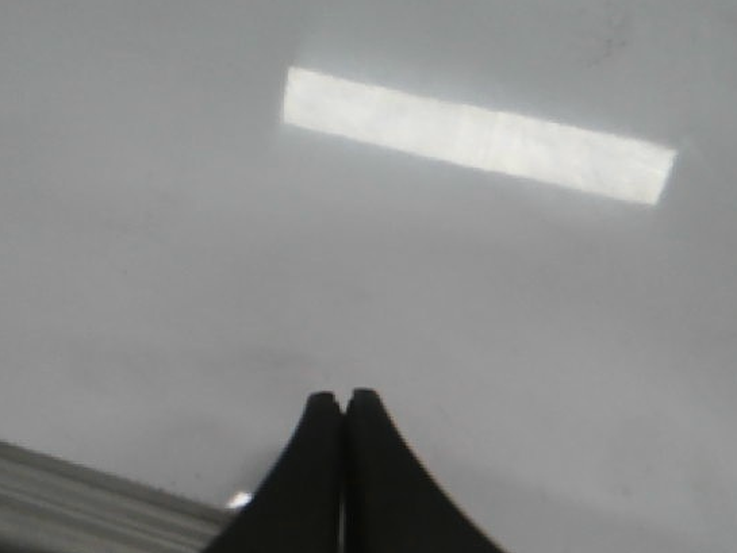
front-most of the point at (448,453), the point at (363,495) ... the point at (363,495)
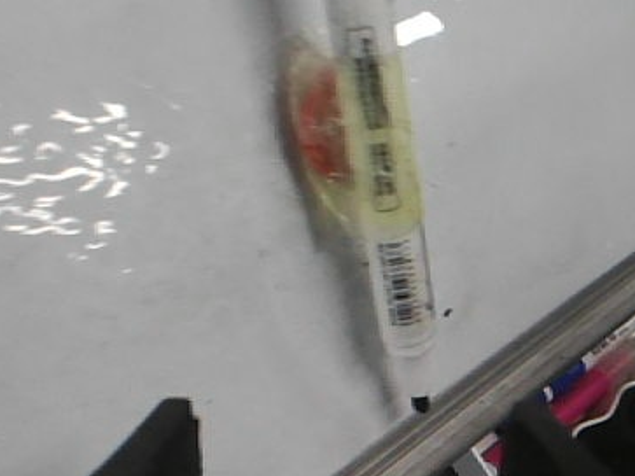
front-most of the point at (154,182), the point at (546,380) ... the point at (154,182)
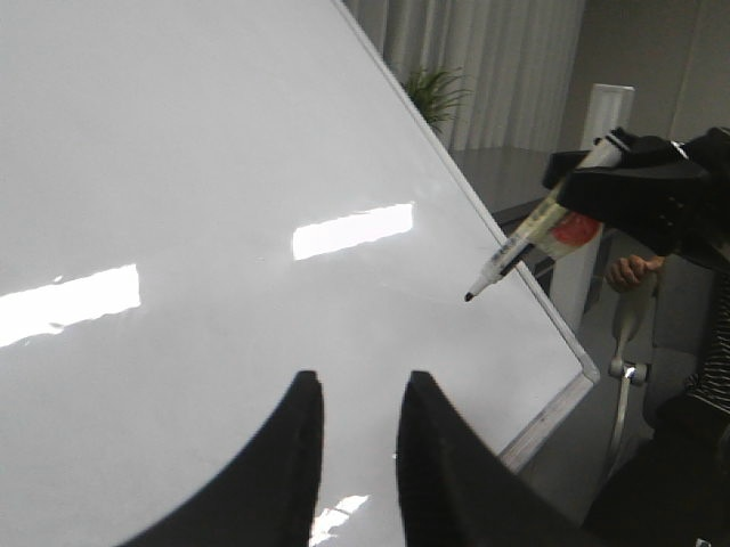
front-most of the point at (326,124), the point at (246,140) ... the point at (246,140)
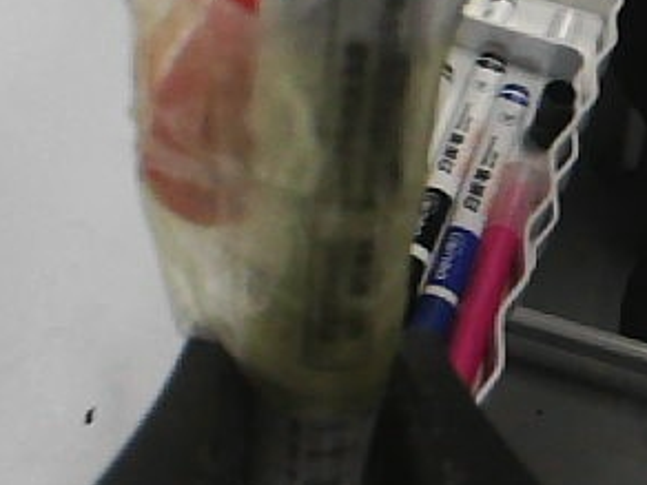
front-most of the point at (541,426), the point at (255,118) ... the point at (255,118)
